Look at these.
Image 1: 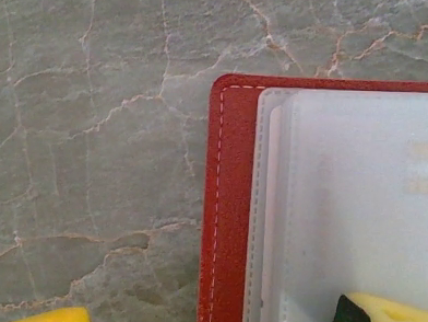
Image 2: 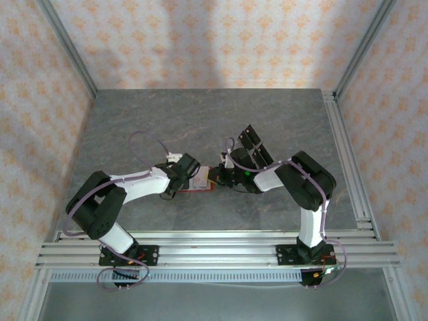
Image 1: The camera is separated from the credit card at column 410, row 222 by 91 mm.
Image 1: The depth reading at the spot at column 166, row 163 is 112 mm.
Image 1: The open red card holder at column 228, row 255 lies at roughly 108 mm from the camera.
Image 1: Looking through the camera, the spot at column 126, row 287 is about 112 mm away.
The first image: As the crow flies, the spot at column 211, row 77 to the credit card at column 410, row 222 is 58 mm.
